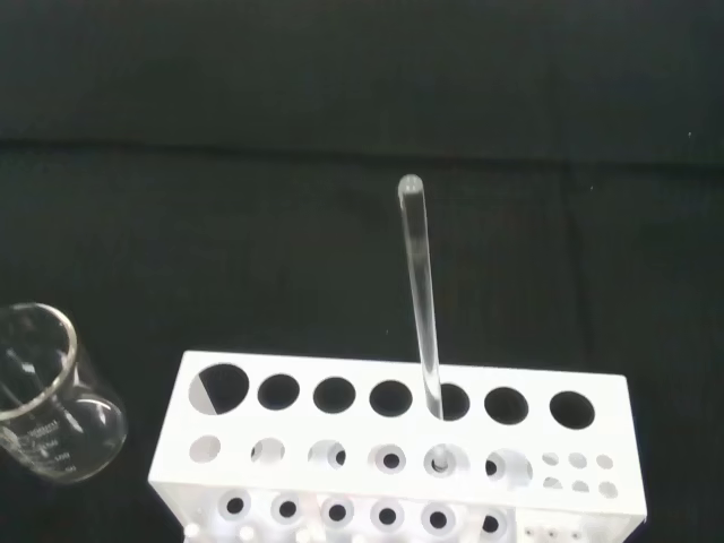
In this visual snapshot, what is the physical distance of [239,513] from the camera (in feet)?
1.301

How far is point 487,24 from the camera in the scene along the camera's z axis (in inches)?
26.76

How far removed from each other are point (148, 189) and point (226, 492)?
0.865 feet

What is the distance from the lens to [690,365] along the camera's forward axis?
0.449 m

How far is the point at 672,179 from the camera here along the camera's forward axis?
1.801 ft

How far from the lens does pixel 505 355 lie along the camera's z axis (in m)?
0.457

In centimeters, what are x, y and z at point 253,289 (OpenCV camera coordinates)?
(-8.0, 1.2, 49.4)

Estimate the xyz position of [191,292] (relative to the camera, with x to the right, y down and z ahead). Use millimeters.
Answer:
(-124, 15, 494)

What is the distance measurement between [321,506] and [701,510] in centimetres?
21.5

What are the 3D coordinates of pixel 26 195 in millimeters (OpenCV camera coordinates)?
(-269, -61, 554)

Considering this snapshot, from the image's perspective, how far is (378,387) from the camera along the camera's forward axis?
0.354m

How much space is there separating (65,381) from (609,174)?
0.422 metres

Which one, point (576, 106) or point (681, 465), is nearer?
point (681, 465)

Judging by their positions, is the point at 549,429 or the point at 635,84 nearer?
the point at 549,429

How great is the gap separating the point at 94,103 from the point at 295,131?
18.5cm

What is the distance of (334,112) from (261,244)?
15.8 centimetres

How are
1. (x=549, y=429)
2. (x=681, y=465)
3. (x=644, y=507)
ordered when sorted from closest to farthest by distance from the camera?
(x=644, y=507)
(x=549, y=429)
(x=681, y=465)

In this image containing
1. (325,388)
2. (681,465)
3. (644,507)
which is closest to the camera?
(644,507)

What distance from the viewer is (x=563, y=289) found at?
0.488 meters

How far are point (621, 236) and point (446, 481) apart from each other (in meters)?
0.277

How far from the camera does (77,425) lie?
1.243 feet

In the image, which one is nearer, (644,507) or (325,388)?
(644,507)

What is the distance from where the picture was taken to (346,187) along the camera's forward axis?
553 mm
